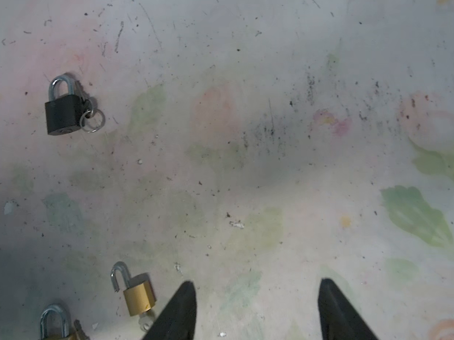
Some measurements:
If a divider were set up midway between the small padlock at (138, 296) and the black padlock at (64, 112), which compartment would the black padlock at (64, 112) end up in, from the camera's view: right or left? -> Left.
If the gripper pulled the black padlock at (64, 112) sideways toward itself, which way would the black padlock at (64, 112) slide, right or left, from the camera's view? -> Right.
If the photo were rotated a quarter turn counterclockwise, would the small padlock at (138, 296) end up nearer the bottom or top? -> Bottom.
